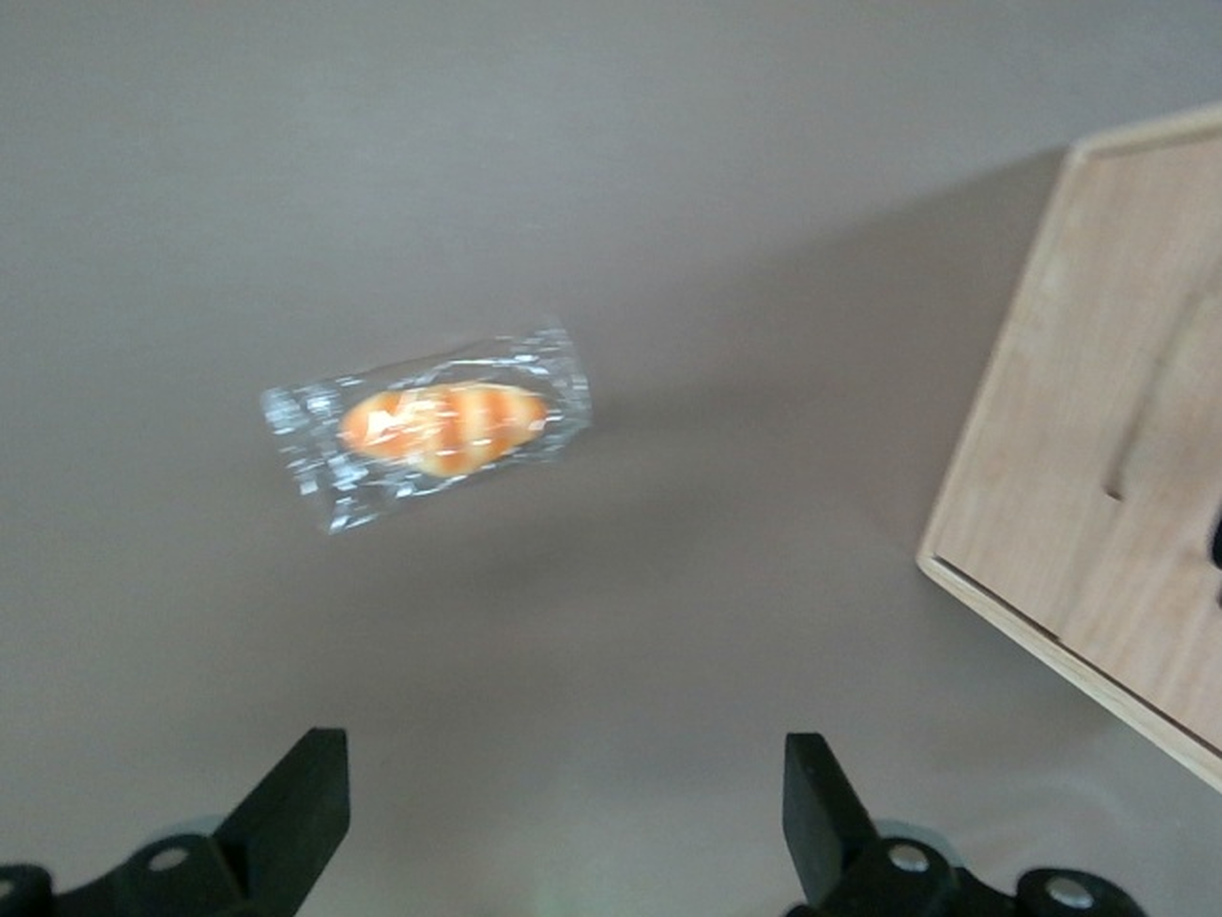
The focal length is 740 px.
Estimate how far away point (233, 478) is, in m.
0.470
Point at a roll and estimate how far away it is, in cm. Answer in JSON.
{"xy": [445, 425], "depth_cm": 45.2}
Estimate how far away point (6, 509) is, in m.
0.453
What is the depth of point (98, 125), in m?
0.405
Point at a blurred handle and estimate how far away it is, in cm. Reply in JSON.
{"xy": [1133, 432], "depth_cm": 41.8}
